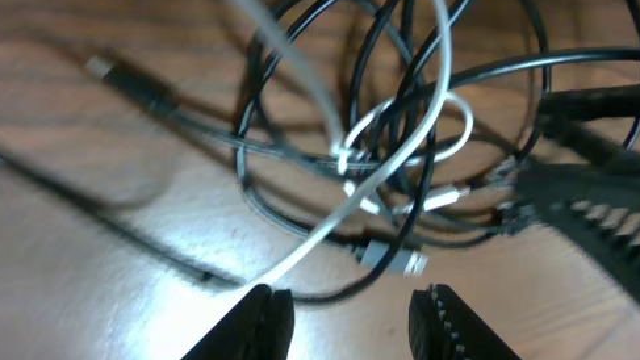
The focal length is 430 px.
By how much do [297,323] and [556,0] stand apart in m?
0.22

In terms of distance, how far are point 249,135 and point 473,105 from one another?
4.65 inches

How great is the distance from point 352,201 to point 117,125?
0.10 metres

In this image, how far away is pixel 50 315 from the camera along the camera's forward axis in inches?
6.83

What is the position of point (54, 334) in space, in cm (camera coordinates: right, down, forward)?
(-10.3, 6.0, 17.6)

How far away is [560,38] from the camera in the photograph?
0.747ft

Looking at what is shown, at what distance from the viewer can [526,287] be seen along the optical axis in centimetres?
27.1

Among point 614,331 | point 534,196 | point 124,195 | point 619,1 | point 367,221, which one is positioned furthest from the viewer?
point 614,331

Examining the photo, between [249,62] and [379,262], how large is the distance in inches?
4.43

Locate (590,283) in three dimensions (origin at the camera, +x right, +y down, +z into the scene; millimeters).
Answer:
(195, 75, 296)

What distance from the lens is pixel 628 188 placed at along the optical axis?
4.45 inches

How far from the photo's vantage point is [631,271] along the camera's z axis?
0.13m

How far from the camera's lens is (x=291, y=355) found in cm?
21.8

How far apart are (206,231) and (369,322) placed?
0.337 ft

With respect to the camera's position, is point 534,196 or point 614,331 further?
point 614,331

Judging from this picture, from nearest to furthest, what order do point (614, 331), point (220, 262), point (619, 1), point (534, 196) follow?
point (534, 196) → point (220, 262) → point (619, 1) → point (614, 331)

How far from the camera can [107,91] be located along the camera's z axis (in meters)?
0.16

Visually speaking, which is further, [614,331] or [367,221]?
[614,331]

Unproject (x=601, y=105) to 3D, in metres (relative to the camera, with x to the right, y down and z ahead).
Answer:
(0.101, -0.026, 0.144)

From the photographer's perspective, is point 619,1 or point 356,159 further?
point 619,1

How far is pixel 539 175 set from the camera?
0.429 ft

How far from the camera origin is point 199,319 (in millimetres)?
196

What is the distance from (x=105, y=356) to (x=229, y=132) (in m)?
0.11
